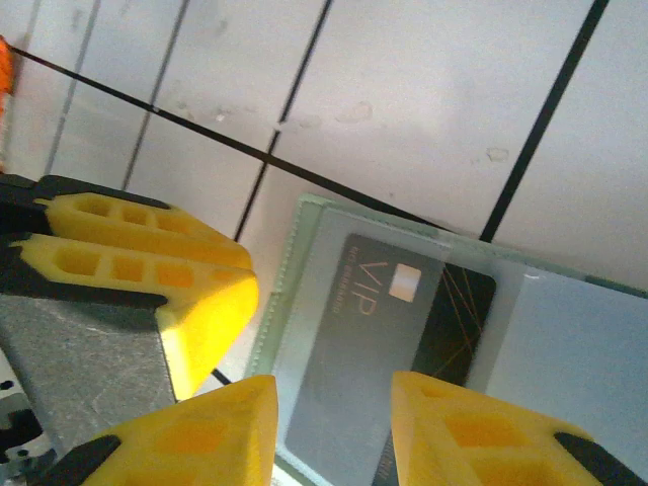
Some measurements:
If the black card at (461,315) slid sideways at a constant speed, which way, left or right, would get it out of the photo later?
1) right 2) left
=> 2) left
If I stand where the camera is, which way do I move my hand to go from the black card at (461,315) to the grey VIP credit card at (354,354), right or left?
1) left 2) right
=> 1) left
